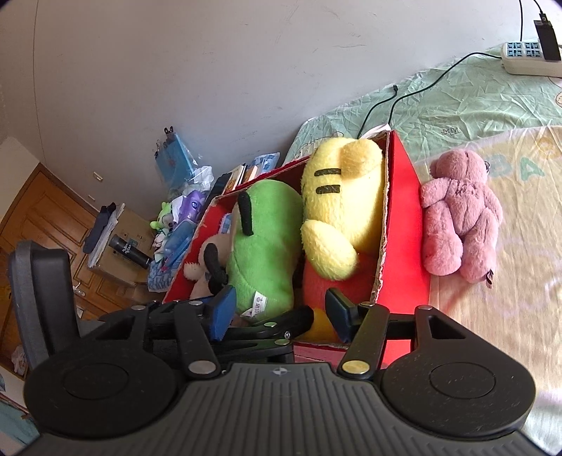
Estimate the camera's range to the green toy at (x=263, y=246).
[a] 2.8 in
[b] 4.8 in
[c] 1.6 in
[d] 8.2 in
[d] 8.2 in
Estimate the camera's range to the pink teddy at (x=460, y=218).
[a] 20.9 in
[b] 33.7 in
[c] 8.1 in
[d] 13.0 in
[c] 8.1 in
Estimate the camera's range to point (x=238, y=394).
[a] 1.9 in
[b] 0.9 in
[a] 1.9 in
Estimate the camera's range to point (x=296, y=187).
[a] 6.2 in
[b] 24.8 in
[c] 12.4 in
[c] 12.4 in
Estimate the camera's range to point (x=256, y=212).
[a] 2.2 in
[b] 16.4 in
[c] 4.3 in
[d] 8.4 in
[d] 8.4 in
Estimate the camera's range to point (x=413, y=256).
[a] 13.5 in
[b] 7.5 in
[b] 7.5 in
